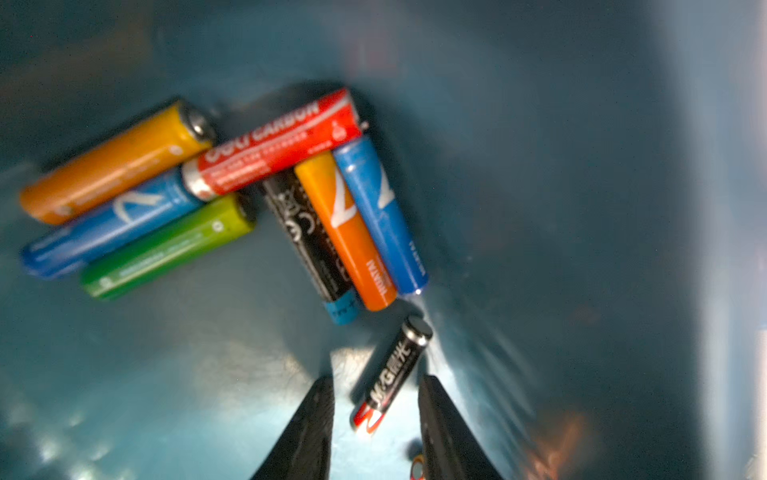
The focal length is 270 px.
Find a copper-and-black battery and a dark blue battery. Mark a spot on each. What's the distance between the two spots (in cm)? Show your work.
Copper-and-black battery: at (414, 335), depth: about 8.9 cm
Dark blue battery: at (360, 167), depth: about 6.6 cm
Gap across the image: about 4.9 cm
Depth gap = 8.9 - 6.6 = 2.3 cm
Distance = sqrt(gap across the image^2 + depth gap^2) = sqrt(4.9^2 + 2.3^2) = 5.4 cm
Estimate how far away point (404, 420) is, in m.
0.103
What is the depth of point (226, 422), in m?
0.095
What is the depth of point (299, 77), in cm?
6.9
